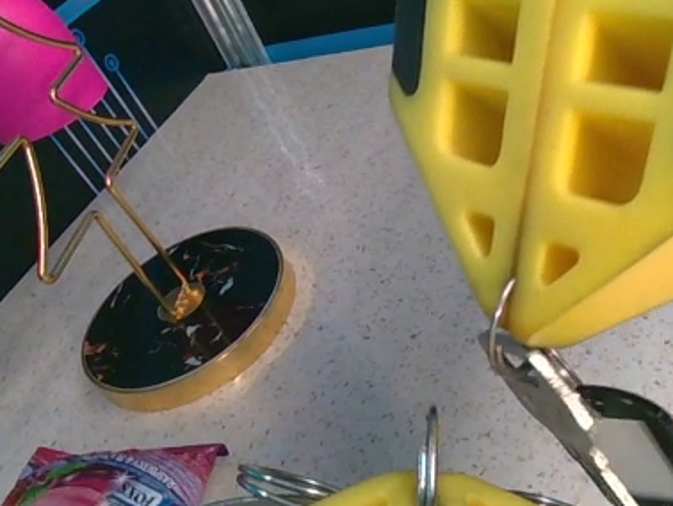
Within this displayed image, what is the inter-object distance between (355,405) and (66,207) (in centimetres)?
43.9

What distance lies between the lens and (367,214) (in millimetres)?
525

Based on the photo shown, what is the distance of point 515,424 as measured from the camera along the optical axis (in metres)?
0.341

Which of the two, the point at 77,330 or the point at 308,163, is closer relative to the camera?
the point at 77,330

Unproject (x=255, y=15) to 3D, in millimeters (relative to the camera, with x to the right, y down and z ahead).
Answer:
(-98, -294, 875)

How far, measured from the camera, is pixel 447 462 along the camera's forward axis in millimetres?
342

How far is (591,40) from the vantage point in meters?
0.076

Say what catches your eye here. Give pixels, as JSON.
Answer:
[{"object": "split ring", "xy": [429, 449]}, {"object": "black tag", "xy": [647, 449]}]

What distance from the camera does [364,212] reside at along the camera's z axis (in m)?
0.529

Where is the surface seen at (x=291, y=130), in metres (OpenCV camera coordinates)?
(-0.042, -0.117, 0.675)

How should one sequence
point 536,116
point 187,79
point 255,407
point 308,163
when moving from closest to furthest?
1. point 536,116
2. point 255,407
3. point 308,163
4. point 187,79

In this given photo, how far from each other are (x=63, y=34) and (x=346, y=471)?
13.06 inches

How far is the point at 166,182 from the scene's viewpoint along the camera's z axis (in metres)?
0.695

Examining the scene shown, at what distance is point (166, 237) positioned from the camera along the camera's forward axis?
0.616 m

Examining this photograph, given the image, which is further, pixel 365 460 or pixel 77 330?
pixel 77 330

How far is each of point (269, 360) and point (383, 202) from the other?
0.505ft

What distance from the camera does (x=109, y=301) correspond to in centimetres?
53.3
